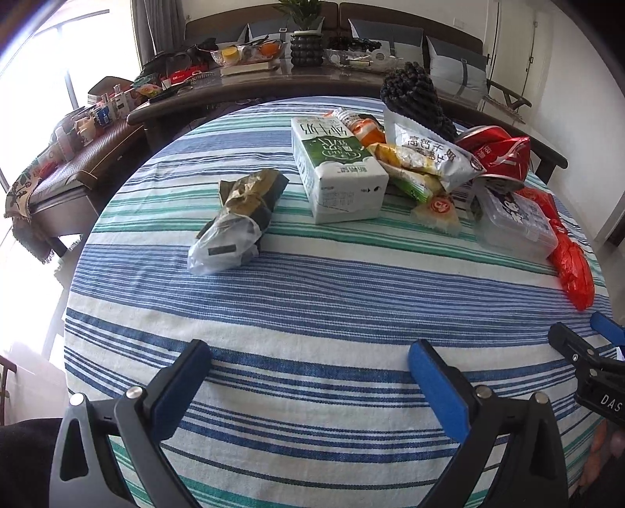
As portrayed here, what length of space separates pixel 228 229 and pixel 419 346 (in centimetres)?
11.1

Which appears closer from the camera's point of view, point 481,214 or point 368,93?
point 481,214

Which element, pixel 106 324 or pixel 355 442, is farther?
pixel 106 324

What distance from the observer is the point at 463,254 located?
149 millimetres

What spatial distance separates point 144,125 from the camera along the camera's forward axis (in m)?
0.443

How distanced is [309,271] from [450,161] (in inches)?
4.94

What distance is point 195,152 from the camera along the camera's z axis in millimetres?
243

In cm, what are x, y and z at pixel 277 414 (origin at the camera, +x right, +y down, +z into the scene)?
(-1.4, 6.6, 9.4)

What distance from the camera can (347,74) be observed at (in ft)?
1.431

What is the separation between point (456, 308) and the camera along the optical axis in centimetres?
12.4

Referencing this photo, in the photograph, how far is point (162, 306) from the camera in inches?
4.92

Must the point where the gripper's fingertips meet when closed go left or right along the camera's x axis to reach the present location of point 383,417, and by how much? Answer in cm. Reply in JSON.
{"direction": "right", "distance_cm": 3.5}

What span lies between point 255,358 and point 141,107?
682 millimetres

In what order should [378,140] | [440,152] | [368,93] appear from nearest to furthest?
[440,152]
[378,140]
[368,93]

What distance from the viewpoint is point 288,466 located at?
79 millimetres

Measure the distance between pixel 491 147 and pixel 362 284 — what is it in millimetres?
166

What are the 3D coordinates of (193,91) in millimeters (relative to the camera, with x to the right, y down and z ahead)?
(-273, -422, 401)

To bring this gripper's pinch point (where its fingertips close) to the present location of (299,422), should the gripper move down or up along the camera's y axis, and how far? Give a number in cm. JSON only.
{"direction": "down", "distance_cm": 3.4}

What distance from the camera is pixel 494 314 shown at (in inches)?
4.70

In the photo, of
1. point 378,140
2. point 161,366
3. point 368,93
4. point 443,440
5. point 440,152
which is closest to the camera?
point 443,440

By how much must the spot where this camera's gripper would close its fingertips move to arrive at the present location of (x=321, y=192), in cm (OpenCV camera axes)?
(0.8, -8.1, 0.7)

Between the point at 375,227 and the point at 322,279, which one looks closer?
the point at 322,279

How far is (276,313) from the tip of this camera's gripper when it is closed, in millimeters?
21

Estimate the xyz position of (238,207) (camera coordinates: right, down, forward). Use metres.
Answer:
(-0.040, -0.036, 0.130)

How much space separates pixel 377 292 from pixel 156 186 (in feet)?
0.770

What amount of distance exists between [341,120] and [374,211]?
0.379 ft

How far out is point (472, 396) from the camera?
6.0 centimetres
